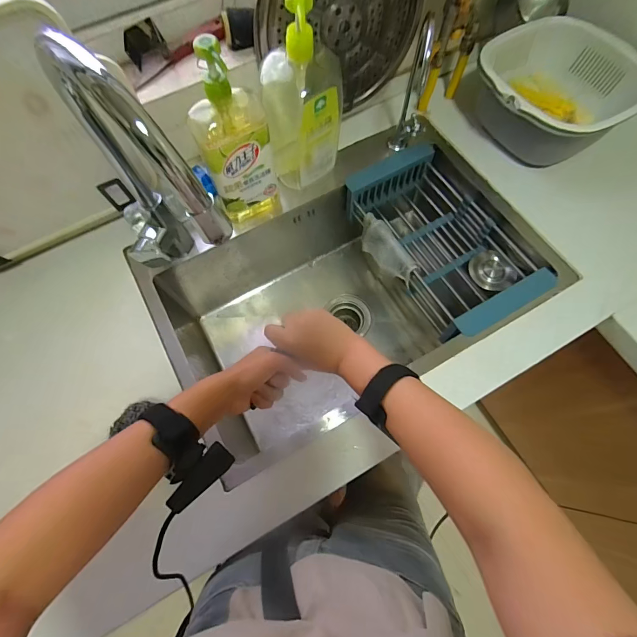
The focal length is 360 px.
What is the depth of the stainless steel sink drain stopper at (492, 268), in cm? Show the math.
Endpoints: (475, 256), (507, 288)
Actual size ~ 8.5 cm
Size in the image = sqrt((507 - 475)**2 + (288 - 256)**2) = 45 px
Depth = focal length * actual size / size in the image = 360 * 8.5 / 45 = 68.0 cm
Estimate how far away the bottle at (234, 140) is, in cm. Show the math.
Endpoints: (195, 37), (266, 217)
Actual size ~ 28.7 cm
Size in the image = sqrt((266 - 195)**2 + (217 - 37)**2) = 193 px
Depth = focal length * actual size / size in the image = 360 * 28.7 / 193 = 53.5 cm
